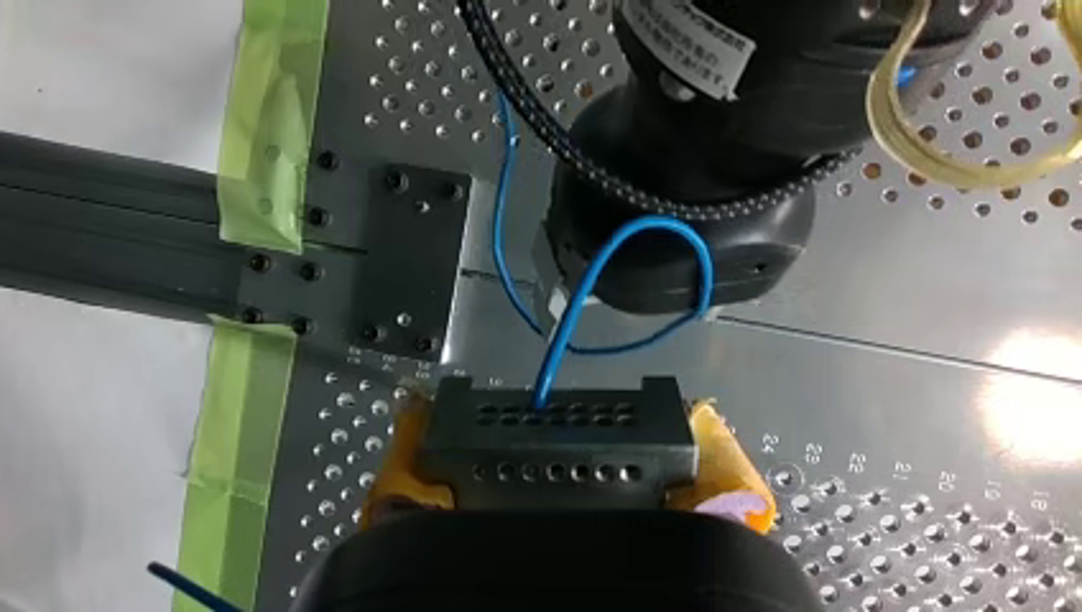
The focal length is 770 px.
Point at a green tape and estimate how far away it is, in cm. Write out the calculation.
Pixel: (279, 54)
Opposite edges: (227, 117), (313, 126)
Size in the image = sqrt((313 - 227)^2 + (126 - 117)^2) = 86 px
True size: about 4.9 cm
Distance from the camera = focal length * true size / size in the image = 770 * 4.9 / 86 = 43.9 cm
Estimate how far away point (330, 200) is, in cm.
41.2
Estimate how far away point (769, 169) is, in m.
0.171
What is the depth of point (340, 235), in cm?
41.2
